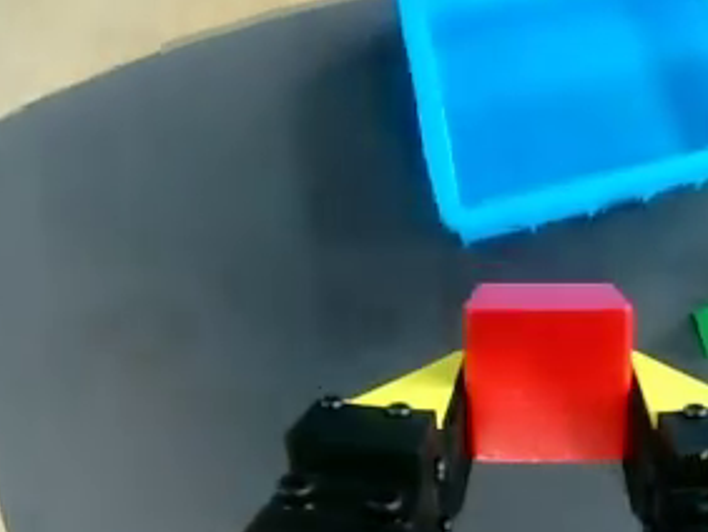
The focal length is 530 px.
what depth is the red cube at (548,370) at 3.7 in.
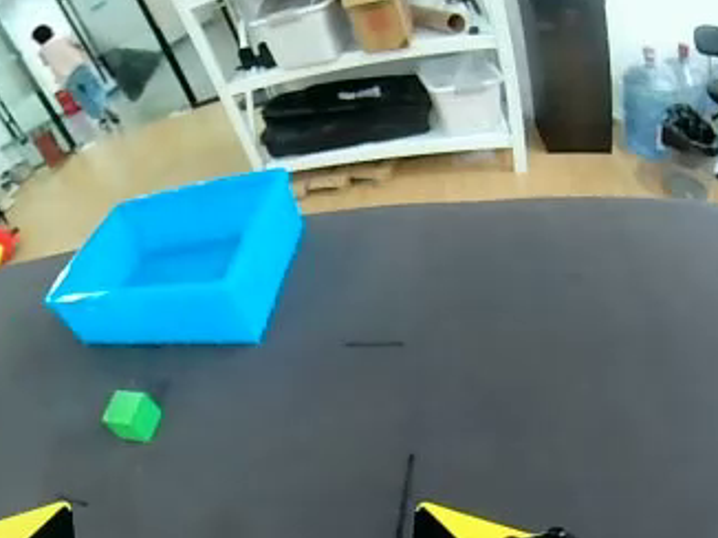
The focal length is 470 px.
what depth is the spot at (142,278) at 19.4 in.
